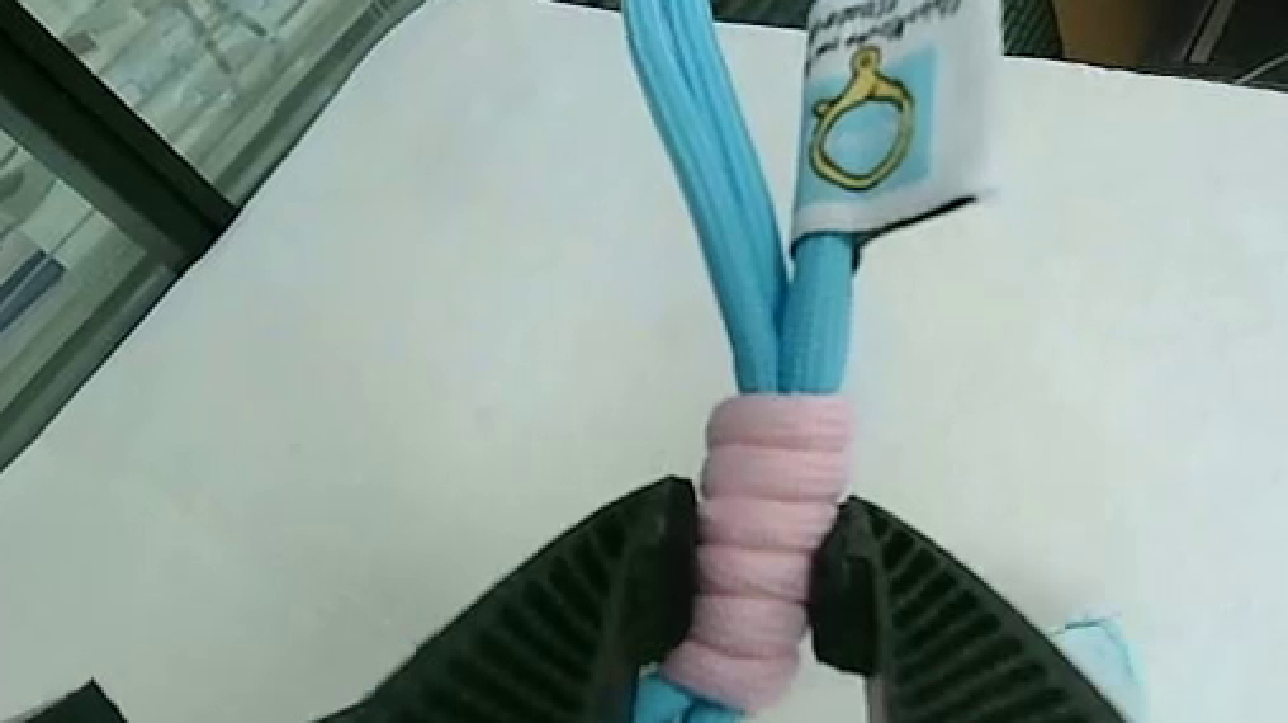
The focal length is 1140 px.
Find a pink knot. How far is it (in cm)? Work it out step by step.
Position in the image: (777, 447)
Endpoints: (730, 704), (790, 393)
Size in pixels = √((790 − 730)² + (704 − 393)²) = 317 px
Actual size ≈ 3.5 cm
Depth = focal length × actual size / size in pixels = 1140 × 3.5 / 317 = 12.6 cm
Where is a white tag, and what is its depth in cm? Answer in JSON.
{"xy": [901, 67], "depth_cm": 12.5}
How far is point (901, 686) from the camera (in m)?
0.10
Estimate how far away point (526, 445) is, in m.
0.42
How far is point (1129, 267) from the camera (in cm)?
38.4
